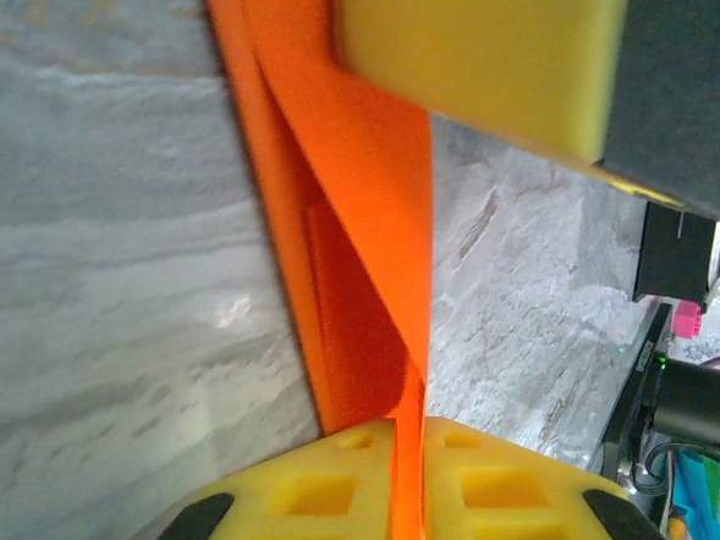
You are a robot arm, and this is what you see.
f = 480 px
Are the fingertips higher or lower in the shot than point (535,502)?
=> higher
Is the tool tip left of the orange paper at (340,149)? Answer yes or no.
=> no
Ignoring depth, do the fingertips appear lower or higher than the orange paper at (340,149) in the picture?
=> lower
